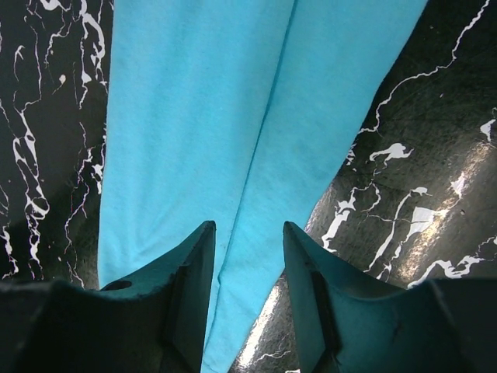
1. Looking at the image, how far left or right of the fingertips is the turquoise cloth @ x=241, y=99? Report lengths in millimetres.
left by 4 mm
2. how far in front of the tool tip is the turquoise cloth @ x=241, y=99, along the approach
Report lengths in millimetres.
81 mm
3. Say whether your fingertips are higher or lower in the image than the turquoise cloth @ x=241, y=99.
lower
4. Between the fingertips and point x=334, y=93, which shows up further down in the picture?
the fingertips
